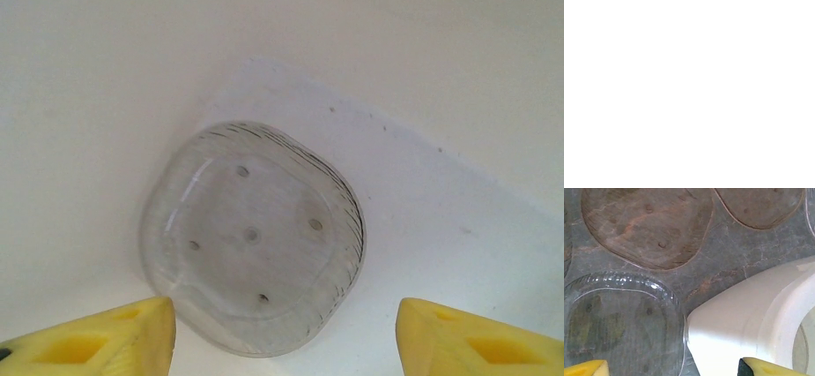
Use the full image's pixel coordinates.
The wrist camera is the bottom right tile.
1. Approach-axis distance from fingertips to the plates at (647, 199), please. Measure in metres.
0.234 m
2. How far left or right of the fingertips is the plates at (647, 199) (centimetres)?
3.0 cm left
